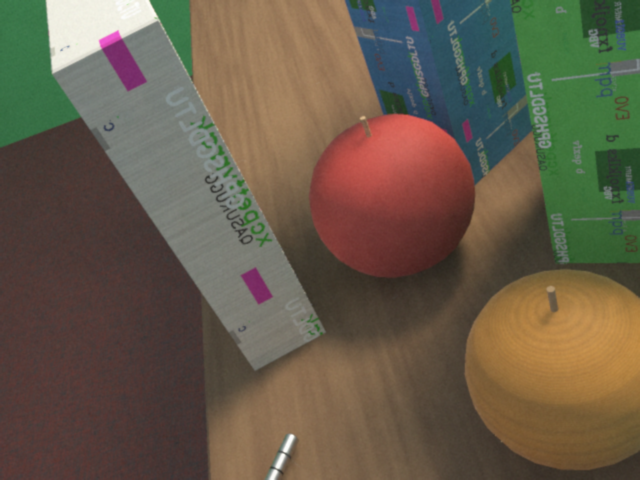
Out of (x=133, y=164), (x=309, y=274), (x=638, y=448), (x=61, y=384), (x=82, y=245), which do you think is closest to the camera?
(x=638, y=448)

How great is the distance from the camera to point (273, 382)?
32.8cm

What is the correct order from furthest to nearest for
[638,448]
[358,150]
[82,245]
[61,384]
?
[82,245], [61,384], [358,150], [638,448]

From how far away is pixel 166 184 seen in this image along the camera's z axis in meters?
0.26

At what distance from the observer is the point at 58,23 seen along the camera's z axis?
0.26 metres

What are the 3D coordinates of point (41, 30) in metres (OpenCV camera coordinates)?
(-1.000, -0.752, 2.443)

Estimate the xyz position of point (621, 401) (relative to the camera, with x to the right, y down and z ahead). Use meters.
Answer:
(0.093, 0.050, 0.209)

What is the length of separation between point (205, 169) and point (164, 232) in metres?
0.03

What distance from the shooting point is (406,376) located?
30.4cm

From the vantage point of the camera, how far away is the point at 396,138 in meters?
0.31

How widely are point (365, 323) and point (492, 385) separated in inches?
4.48

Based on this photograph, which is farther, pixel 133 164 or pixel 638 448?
pixel 133 164

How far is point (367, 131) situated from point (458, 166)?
1.76 inches

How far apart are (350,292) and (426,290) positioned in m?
0.04

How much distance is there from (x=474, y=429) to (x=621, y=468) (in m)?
0.06

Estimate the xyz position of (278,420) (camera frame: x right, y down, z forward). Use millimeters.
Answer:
(-19, 82, 311)

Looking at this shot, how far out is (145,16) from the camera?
0.23m

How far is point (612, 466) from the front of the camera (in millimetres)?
245

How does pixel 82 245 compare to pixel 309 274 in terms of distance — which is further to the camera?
pixel 82 245

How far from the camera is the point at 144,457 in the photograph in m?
1.35

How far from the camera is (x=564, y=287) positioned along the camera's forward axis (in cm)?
23.0

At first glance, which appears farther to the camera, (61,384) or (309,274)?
(61,384)

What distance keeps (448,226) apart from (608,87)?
91 mm
